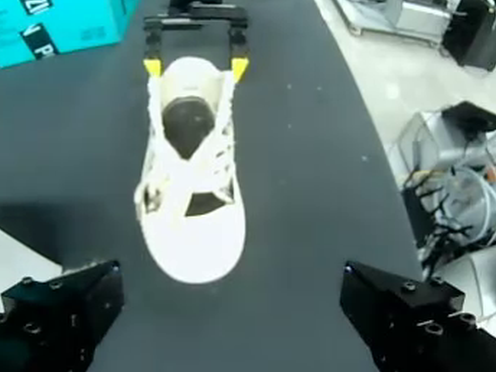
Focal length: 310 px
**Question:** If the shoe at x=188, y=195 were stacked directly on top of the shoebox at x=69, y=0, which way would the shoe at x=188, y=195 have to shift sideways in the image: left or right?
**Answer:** Left.

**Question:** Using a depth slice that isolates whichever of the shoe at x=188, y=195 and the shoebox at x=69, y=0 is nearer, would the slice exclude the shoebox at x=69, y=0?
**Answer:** Yes.

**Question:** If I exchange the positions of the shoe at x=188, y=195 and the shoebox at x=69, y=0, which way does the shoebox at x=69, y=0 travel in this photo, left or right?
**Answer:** Right.

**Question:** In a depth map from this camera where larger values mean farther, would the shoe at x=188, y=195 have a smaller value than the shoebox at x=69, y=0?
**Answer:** Yes.

